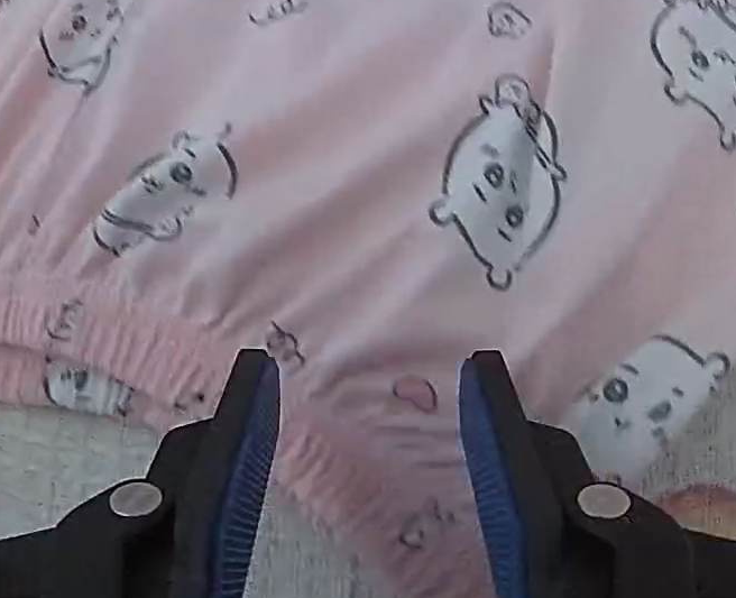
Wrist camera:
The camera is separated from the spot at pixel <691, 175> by 131 mm.
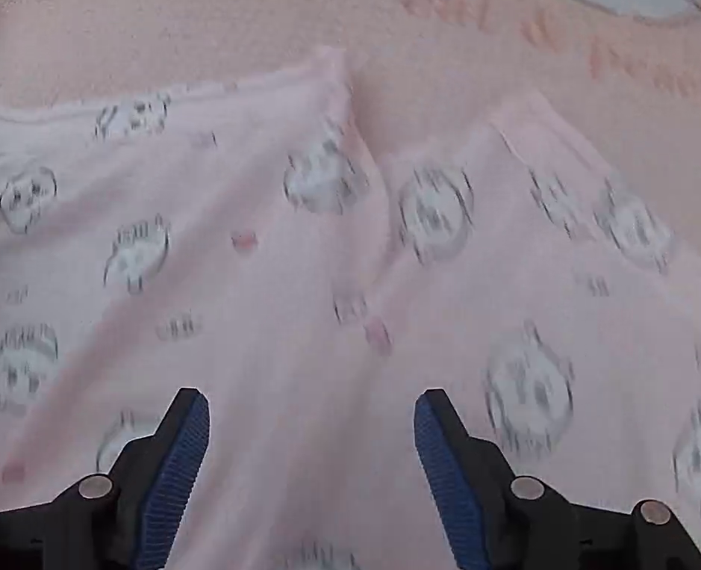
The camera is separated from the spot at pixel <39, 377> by 152 mm.
